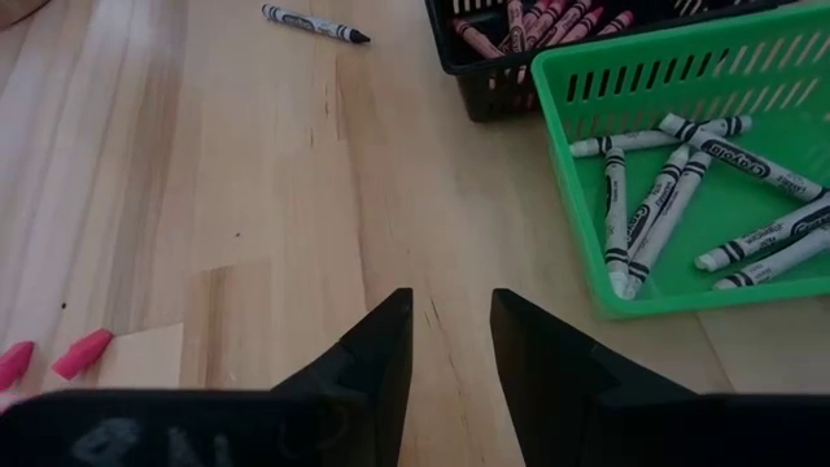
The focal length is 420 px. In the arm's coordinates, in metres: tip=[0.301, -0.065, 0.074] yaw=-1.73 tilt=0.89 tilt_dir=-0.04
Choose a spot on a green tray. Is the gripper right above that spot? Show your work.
Green tray: pixel (700, 170)
Spot straight below the gripper: (470, 377)
Error right in the image ~ 0.111 m
Error up in the image ~ 0.085 m
Image right, in the arm's axes = (cos(yaw), sin(yaw)) = (cos(-1.73), sin(-1.73)) = (-0.159, -0.987)
Image up, in the arm's axes = (-sin(yaw), cos(yaw)) = (0.987, -0.159)
Move = error right * image right + error up * image up = 0.111 * (-0.159, -0.987) + 0.085 * (0.987, -0.159) = (0.066, -0.123) m
New position = tip + move = (0.301, -0.065) + (0.066, -0.123) = (0.367, -0.188) m
Length of the move = sqrt(0.066**2 + (-0.123)**2) = 0.140 m
Lined up (within 0.02 m)? 0.140 >= 0.02, so no
